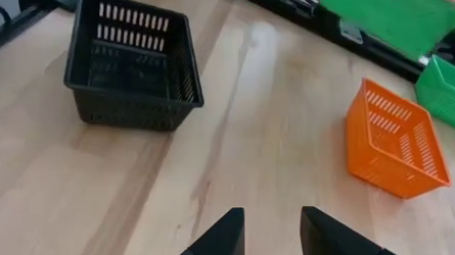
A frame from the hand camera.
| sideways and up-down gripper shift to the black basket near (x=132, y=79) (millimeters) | 125 left / 16 up |
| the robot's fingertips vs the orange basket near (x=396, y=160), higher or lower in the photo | lower |
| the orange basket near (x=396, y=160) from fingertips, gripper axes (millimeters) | 159 right / 67 down / 243 forward |
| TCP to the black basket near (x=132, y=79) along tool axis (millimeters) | 267 |
